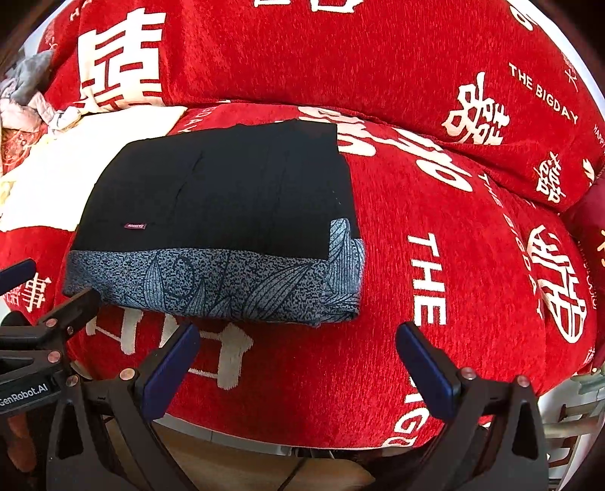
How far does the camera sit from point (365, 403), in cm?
17.0 centimetres.

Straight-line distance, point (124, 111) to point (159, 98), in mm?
101 millimetres.

